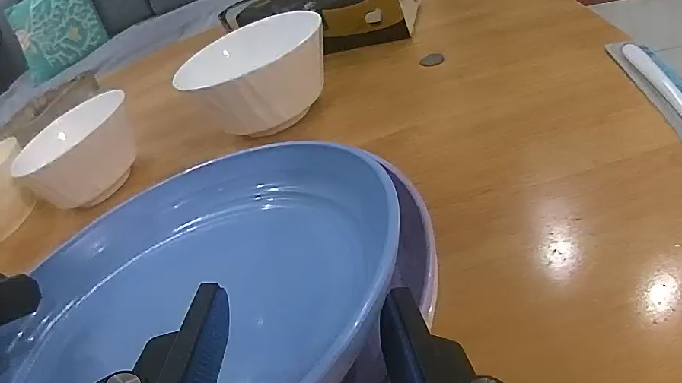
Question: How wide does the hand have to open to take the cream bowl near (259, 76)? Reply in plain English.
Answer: The estimated width of the cream bowl near (259, 76) is 8.8 cm.

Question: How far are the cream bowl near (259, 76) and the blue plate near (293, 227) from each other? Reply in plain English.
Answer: Measured in 3D, the distance from the cream bowl near (259, 76) to the blue plate near (293, 227) is 12.7 cm.

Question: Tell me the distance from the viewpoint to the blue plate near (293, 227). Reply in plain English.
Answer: The distance from the camera to the blue plate near (293, 227) comes out to 19.8 cm.

